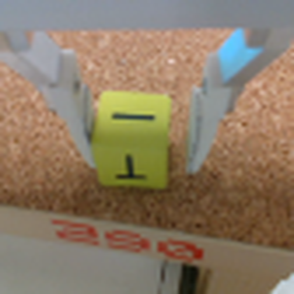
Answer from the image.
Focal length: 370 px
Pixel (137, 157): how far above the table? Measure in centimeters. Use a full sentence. Relative to the table, the height of pixel (137, 157) is 2.5 centimetres.
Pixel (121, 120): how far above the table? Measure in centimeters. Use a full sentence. Pixel (121, 120) is 3.5 centimetres above the table.
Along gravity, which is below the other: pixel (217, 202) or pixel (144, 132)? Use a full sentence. The one that's lower is pixel (217, 202).
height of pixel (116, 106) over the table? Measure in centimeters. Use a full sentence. Relative to the table, the height of pixel (116, 106) is 3.5 centimetres.
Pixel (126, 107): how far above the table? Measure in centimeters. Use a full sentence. Pixel (126, 107) is 3.5 centimetres above the table.
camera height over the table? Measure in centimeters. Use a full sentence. The lens's height over the table is 16.2 centimetres.
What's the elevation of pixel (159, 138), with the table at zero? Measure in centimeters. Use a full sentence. Pixel (159, 138) is 3.4 centimetres above the table.
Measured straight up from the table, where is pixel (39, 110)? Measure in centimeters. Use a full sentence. Relative to the table, the height of pixel (39, 110) is 0.0 centimetres.
